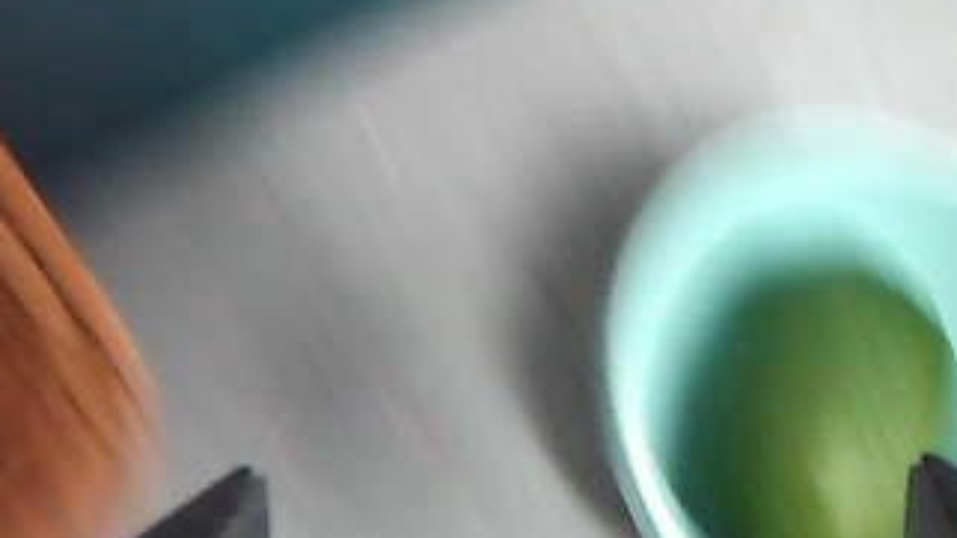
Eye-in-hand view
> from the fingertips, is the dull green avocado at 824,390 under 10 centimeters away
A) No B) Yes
A) No
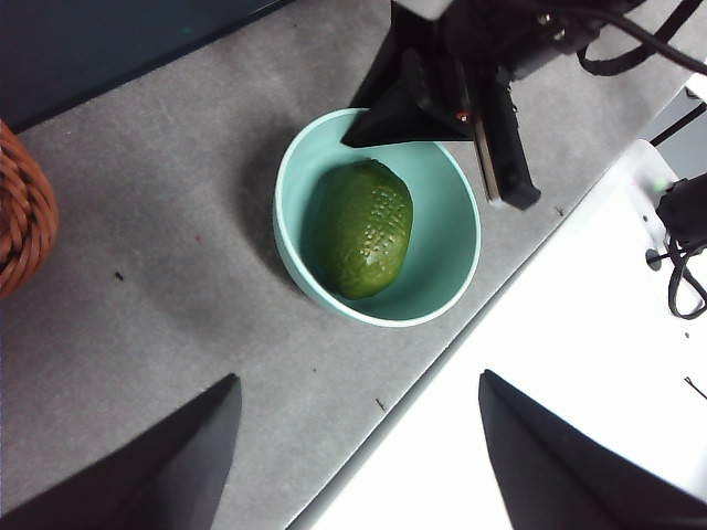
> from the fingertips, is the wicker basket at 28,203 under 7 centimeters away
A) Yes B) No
B) No
